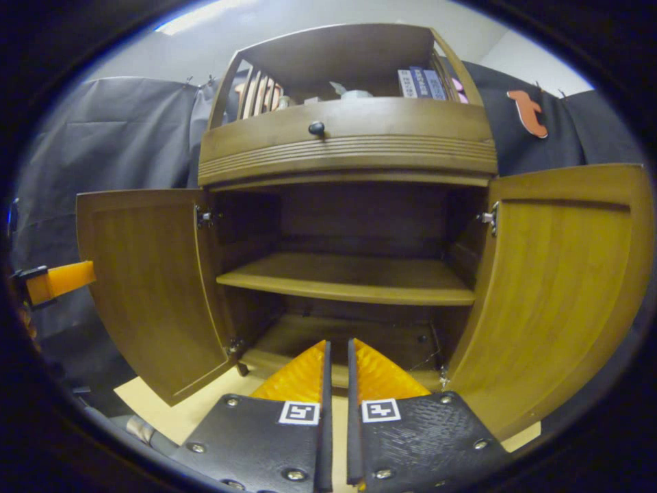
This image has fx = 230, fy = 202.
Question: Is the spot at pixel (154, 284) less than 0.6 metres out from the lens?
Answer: yes

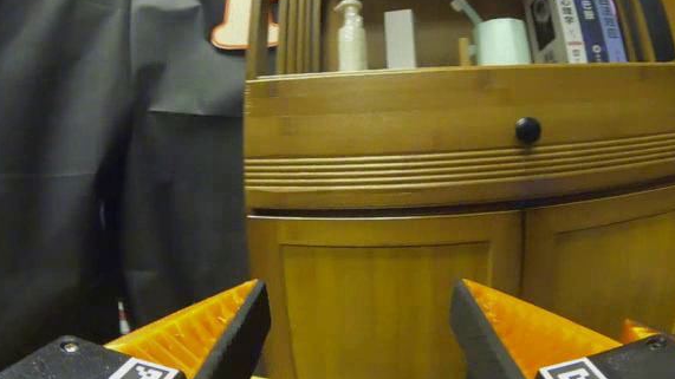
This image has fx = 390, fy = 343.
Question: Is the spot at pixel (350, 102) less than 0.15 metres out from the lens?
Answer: no

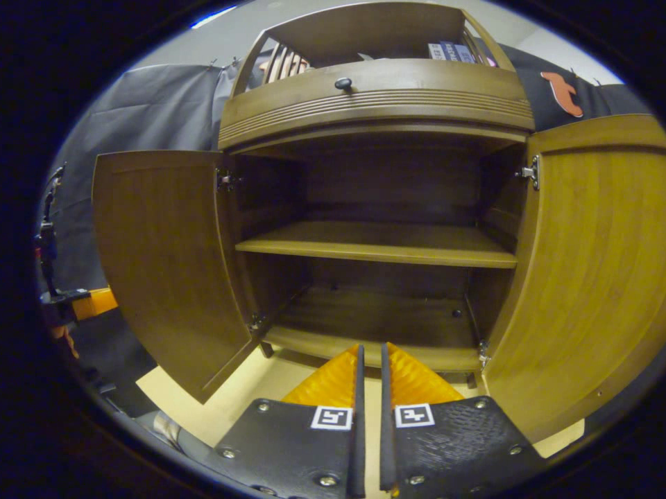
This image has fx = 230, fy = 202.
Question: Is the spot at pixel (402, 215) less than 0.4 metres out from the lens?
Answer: no

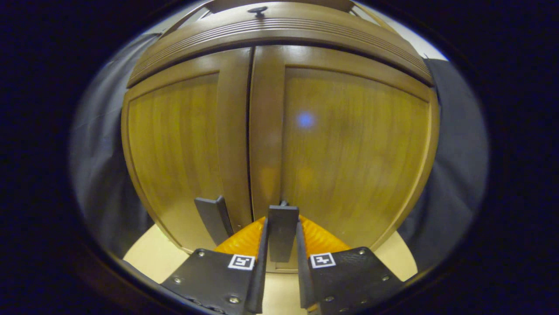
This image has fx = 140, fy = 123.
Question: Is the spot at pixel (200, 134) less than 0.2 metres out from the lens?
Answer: yes

